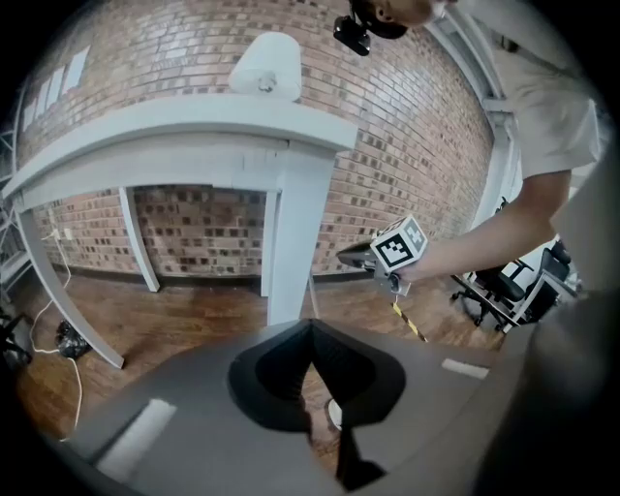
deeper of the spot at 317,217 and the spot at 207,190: The spot at 207,190.
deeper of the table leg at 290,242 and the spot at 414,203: The spot at 414,203.
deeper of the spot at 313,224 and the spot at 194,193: The spot at 194,193.
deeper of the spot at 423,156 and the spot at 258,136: The spot at 423,156.
